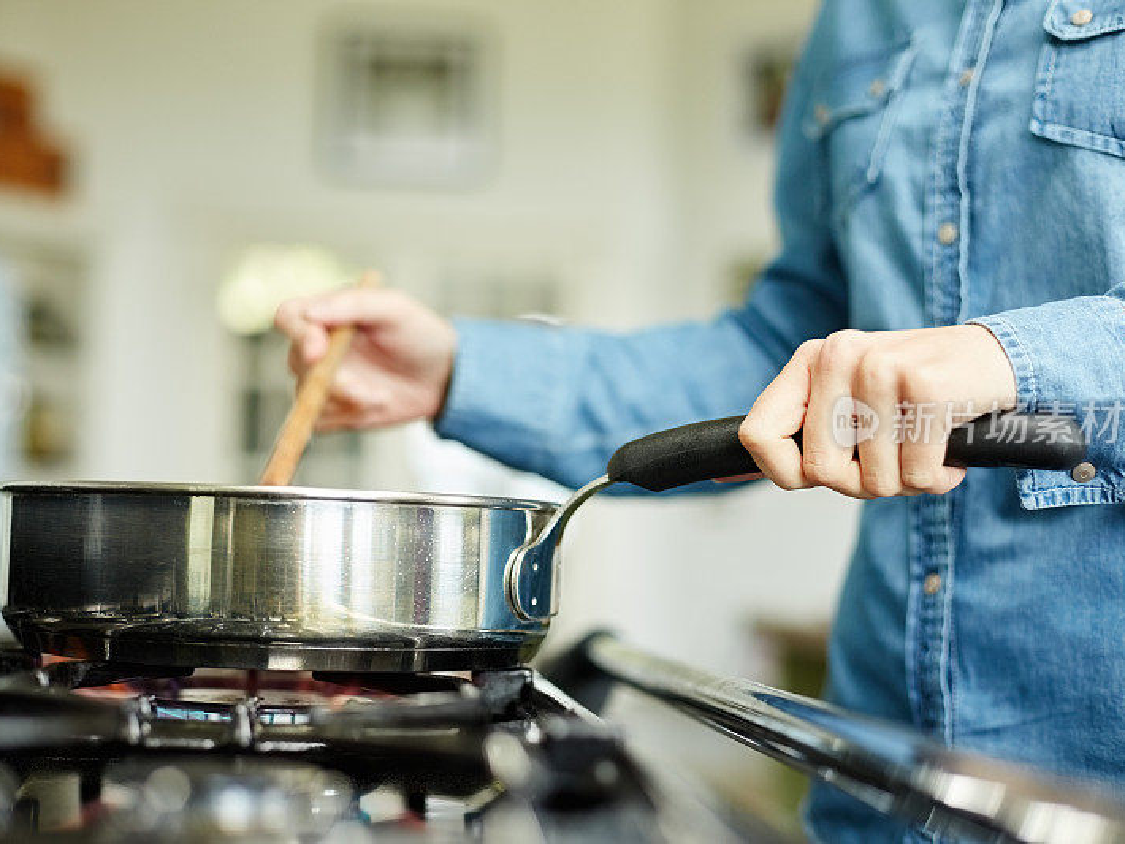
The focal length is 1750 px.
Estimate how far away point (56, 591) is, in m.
0.693
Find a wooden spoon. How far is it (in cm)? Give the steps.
Position in the image: (309, 402)
Edges: (270, 485), (373, 271)
Apparent size = √((373 - 270)² + (485 - 271)²) = 237 px
Actual size ≈ 11.8 cm
Distance = focal length × actual size / apparent size = 1750 × 11.8 / 237 = 87.1 cm
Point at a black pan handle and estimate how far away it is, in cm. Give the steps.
Position in the image: (731, 456)
Edges: (607, 466), (1083, 437)
Apparent size = √((1083 - 607)² + (466 - 437)²) = 477 px
Actual size ≈ 18.2 cm
Distance = focal length × actual size / apparent size = 1750 × 18.2 / 477 = 66.8 cm
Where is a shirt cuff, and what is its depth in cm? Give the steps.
Position in the image: (1086, 390)
Edges: (1057, 301), (1117, 501)
Apparent size = √((1117 - 1057)² + (501 - 301)²) = 209 px
Actual size ≈ 7.9 cm
Distance = focal length × actual size / apparent size = 1750 × 7.9 / 209 = 66.1 cm
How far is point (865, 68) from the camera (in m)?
0.872
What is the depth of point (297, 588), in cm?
66.5
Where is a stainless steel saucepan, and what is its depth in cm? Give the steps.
Position in the image: (341, 559)
Edges: (8, 607), (1078, 456)
Apparent size = √((1078 - 8)² + (607 - 456)²) = 1081 px
Actual size ≈ 41.8 cm
Distance = focal length × actual size / apparent size = 1750 × 41.8 / 1081 = 67.7 cm
